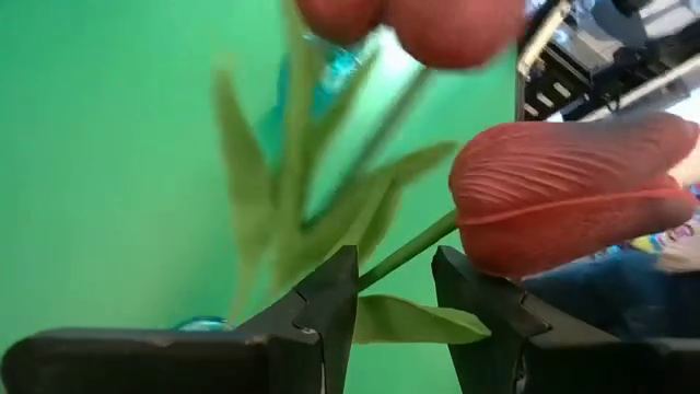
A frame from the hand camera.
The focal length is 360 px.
Measured from the camera, the leaf at (457, 329) is 8 cm away.
Relative to my fingers, the leaf at (457, 329) is on my right.
